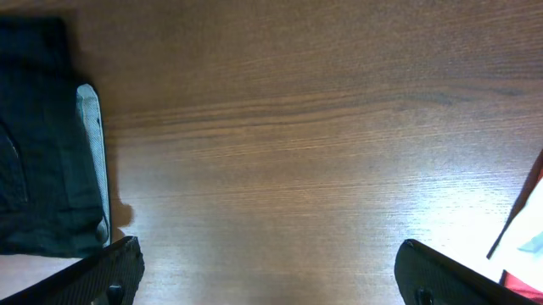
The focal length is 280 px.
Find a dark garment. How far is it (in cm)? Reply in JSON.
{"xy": [52, 212], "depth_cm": 35.1}
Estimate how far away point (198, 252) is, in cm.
35.1
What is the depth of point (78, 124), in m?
0.329
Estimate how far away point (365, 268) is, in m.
0.310
